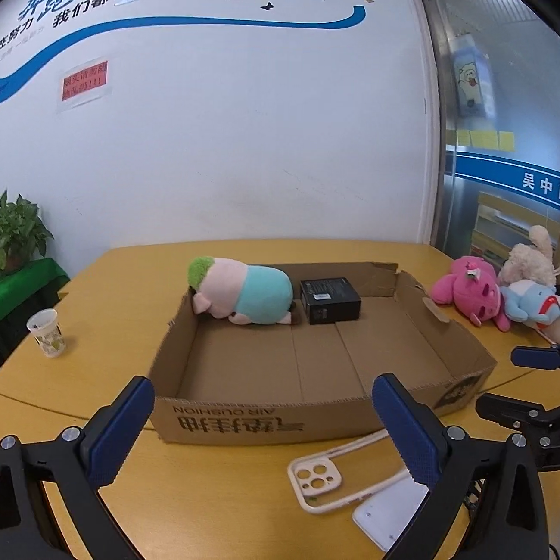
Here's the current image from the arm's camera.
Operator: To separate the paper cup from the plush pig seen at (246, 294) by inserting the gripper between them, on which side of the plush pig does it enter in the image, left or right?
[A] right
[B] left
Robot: [B]
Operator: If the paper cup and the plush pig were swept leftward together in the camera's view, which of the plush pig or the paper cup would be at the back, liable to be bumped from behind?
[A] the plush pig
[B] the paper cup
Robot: [A]
